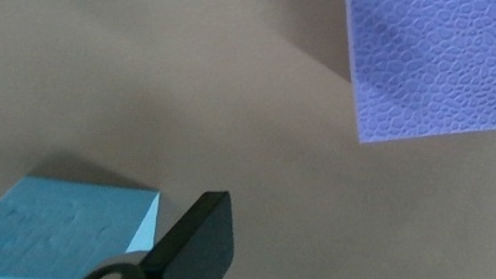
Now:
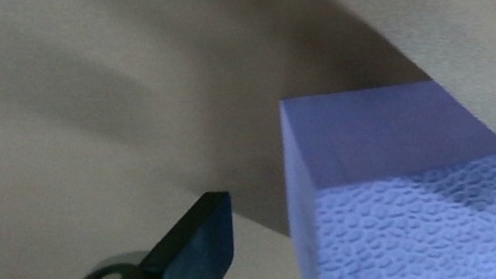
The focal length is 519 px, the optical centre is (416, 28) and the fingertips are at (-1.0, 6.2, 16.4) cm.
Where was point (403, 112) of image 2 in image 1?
out of view
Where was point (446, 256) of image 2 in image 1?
[458, 62]
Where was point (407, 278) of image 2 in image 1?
[425, 75]
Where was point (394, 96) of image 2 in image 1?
out of view
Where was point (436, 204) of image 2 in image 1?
[448, 12]
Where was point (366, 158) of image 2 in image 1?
out of view
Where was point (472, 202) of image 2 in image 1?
[479, 15]
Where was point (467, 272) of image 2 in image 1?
[478, 82]
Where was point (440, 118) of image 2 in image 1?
out of view
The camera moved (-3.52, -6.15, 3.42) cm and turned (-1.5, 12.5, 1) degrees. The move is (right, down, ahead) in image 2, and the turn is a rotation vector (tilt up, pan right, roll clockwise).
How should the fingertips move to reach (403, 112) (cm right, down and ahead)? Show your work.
Match in image 1: out of view, so can't triangulate
Depth by eye ≈ 17.8 cm
Right of the camera = (x − centre x) × depth ÷ focal length = (403 − 416) × 17.8 ÷ 519 = -0.4 cm
Down from the camera = (y − centre y) × depth ÷ focal length = (112 − 28) × 17.8 ÷ 519 = 2.9 cm
Offset = (right, down, depth) − fingertips = (-0.4, 2.9, 17.8) − (-1.0, 6.2, 16.4) = (0.6, -3.3, 1.4) cm
Would closing now pinch that exact spot? no
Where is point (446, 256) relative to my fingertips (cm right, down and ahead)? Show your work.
Match in image 1: (458, 62)
Lens distortion: small
Corrected for the turn = (458, 62) rotated by (1.5, -12.5, -1) degrees = (345, 49)
Shift in y = 49 − 256 = -207 px
Pixels from centre = 49 − 28 = 21 px
Depth = (focal length × move down − pixels from centre × move ahead) ÷ shift = (519 × (-6.15) − 21 × 3.42) ÷ (-207) = (-3191.85 − 71.82) ÷ (-207) = -3263.67 ÷ (-207) = 15.8 cm
Right of the camera = (x − centre x) × depth ÷ focal length = (446 − 416) × 15.8 ÷ 519 = 0.9 cm
Down from the camera = (y − centre y) × depth ÷ focal length = (256 − 28) × 15.8 ÷ 519 = 6.9 cm
Offset = (right, down, depth) − fingertips = (0.9, 6.9, 15.8) − (-1.0, 6.2, 16.4) = (1.9, 0.7, -0.6) cm
Would closing now pinch that exact spot? yes
